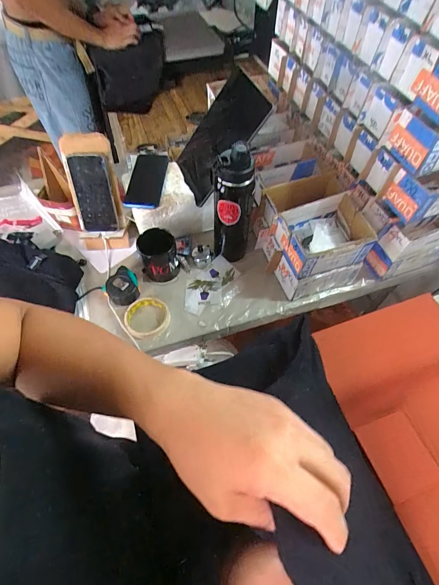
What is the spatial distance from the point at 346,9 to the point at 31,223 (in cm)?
86.1

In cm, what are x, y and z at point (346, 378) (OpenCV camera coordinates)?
(19.2, 13.0, 48.6)

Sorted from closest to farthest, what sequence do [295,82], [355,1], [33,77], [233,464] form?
[233,464] < [355,1] < [295,82] < [33,77]

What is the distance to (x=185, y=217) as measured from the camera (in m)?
0.77

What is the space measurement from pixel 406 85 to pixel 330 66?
0.23m

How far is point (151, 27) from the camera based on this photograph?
3.867ft

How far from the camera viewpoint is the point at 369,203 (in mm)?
690

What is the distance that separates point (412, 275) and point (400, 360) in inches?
15.06

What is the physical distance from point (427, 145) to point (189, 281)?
521 millimetres

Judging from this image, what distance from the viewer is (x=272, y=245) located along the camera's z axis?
768 mm

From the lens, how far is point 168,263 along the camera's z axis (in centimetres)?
71.1

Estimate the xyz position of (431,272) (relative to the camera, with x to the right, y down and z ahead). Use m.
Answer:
(0.528, -0.051, 0.800)

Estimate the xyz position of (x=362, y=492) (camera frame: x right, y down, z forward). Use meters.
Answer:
(0.167, 0.234, 0.375)

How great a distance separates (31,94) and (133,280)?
1.04m

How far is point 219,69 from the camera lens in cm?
144.1

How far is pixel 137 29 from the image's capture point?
1.15 m

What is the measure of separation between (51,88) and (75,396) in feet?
4.26

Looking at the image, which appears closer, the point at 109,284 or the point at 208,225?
the point at 109,284

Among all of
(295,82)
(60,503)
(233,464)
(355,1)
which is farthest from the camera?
(295,82)

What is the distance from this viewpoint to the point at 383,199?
2.139 feet

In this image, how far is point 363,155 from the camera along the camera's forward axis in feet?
2.26

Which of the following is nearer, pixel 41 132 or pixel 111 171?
pixel 111 171

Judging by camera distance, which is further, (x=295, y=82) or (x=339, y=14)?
(x=295, y=82)
